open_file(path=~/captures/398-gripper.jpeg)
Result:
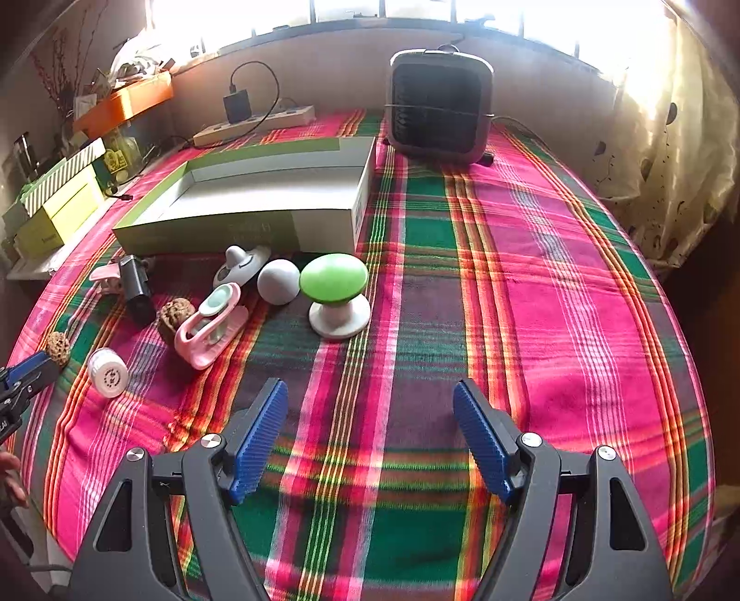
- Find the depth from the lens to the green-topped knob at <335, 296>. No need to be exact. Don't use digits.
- Thirteen centimetres.
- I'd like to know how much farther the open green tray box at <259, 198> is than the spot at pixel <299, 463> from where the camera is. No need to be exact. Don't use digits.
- Fourteen centimetres.
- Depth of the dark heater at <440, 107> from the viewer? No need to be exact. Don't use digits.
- Twenty-three centimetres.
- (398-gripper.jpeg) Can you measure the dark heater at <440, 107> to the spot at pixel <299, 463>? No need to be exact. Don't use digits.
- Thirty-two centimetres.
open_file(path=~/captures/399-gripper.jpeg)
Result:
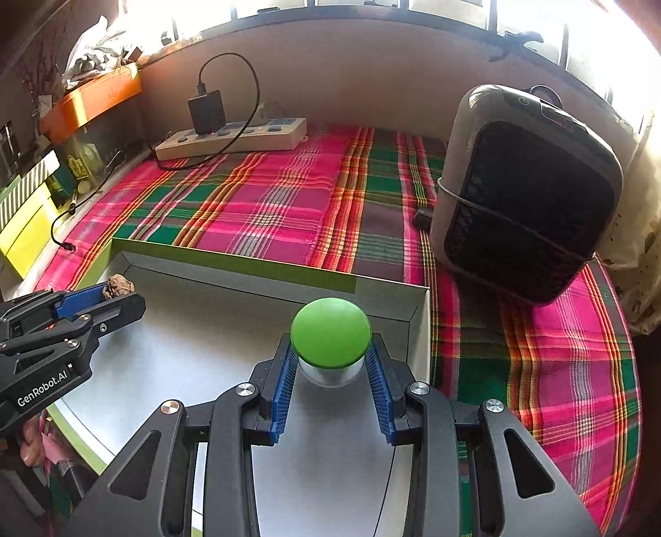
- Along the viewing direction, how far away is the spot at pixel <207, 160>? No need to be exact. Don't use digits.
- Thirty centimetres.
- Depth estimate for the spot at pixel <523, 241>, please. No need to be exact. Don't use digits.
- Eleven centimetres.
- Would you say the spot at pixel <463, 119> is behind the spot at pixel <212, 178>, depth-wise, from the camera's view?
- No.
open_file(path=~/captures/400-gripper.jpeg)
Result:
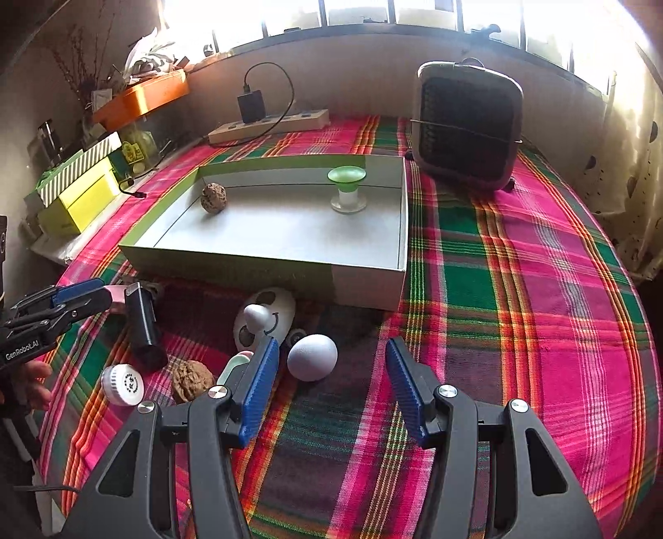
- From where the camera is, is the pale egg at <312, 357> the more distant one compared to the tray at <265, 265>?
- No.
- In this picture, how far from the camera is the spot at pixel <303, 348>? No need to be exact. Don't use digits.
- Twelve centimetres.
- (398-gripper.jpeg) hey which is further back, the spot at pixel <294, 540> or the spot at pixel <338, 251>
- The spot at pixel <338, 251>.
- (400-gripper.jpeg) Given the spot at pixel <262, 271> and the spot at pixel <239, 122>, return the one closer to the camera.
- The spot at pixel <262, 271>.
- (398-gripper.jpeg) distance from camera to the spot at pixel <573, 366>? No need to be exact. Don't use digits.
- Thirteen centimetres.
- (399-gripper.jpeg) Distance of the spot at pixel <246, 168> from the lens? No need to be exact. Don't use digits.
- Twenty-eight centimetres.
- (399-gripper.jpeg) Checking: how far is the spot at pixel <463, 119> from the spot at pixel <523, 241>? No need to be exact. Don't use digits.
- Eight centimetres.
